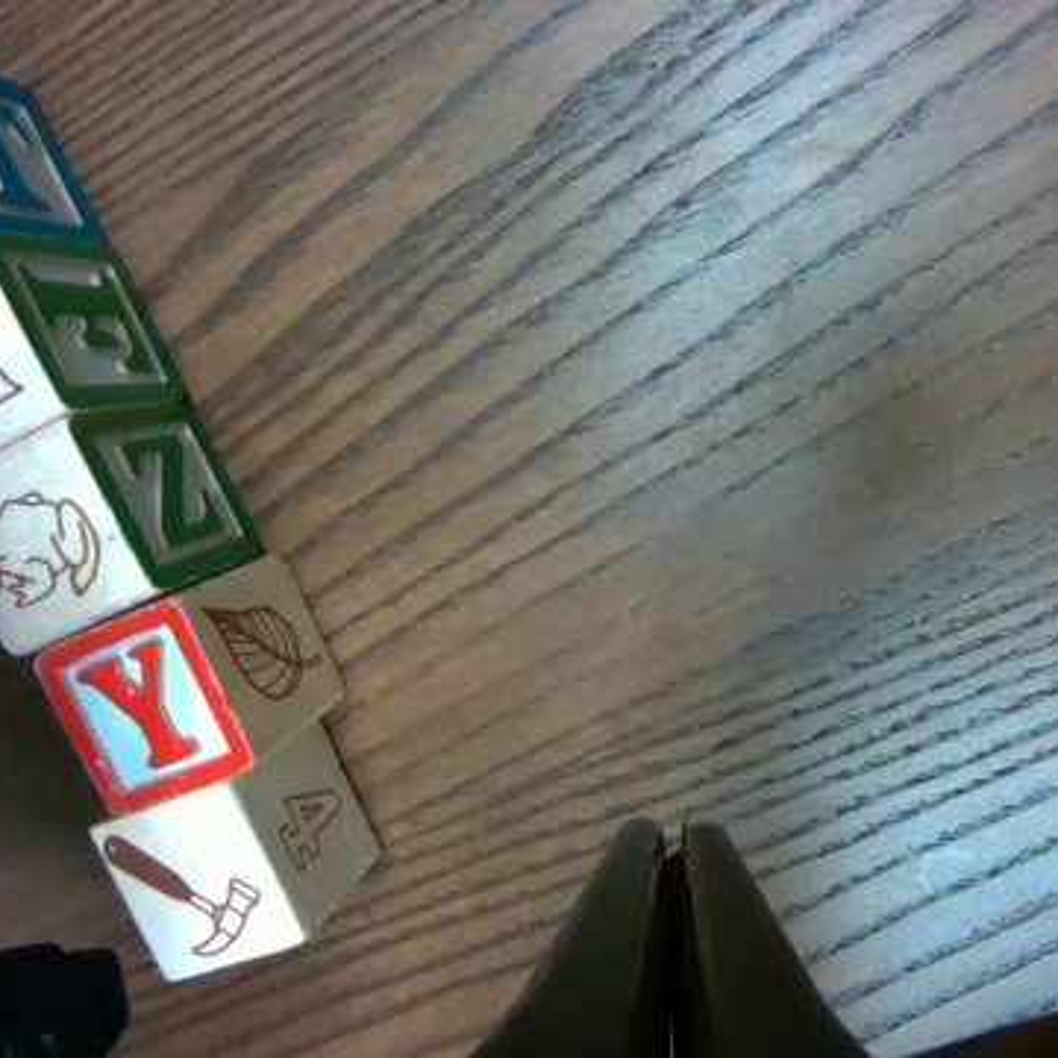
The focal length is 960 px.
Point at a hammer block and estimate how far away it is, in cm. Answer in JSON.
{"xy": [242, 856], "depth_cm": 15.3}
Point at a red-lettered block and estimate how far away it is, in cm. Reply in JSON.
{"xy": [189, 686], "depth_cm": 14.9}
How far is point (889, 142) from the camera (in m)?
0.145
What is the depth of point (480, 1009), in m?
0.187
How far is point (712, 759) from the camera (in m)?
0.169
